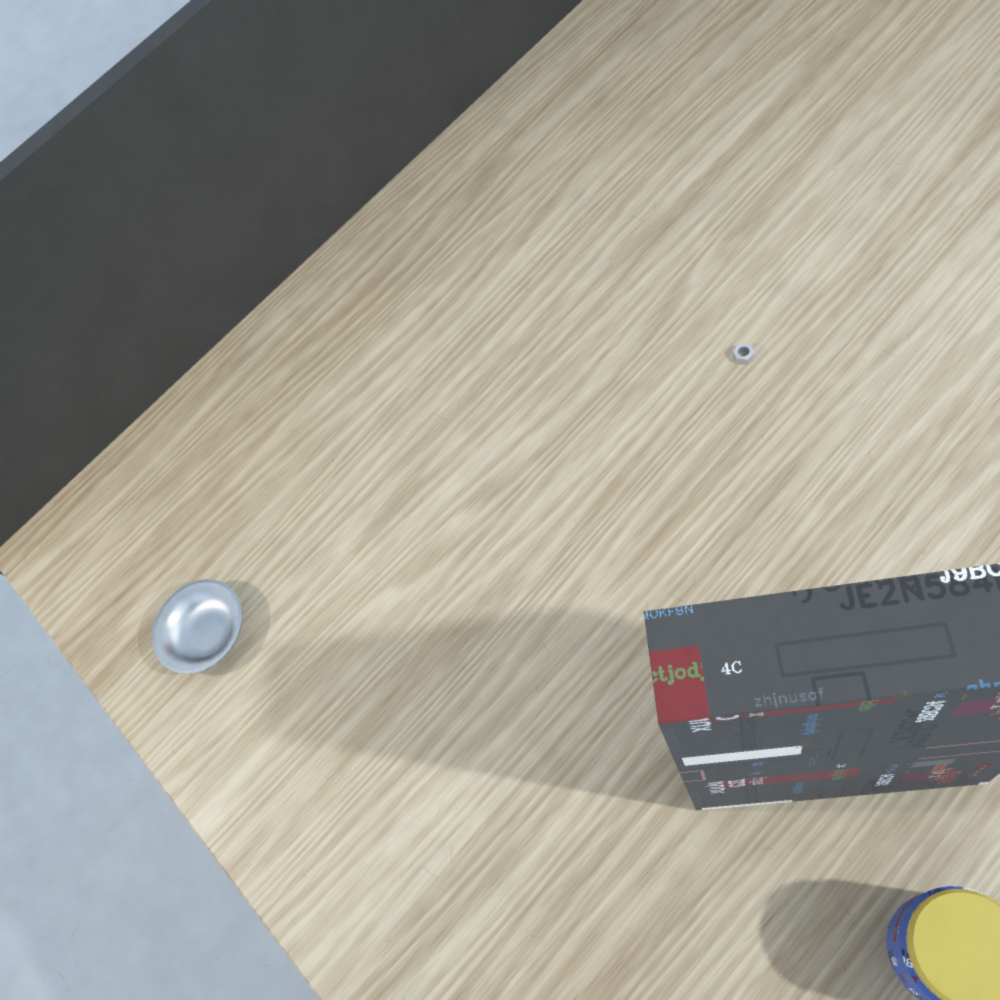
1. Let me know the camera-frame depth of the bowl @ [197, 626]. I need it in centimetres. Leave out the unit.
83.3
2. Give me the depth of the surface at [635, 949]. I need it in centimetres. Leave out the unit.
63.6
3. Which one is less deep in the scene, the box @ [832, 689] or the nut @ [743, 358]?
box
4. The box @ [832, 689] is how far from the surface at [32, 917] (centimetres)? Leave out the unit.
150.1
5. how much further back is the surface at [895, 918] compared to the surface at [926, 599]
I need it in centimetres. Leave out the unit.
16.2
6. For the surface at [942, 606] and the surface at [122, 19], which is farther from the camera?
surface at [122, 19]
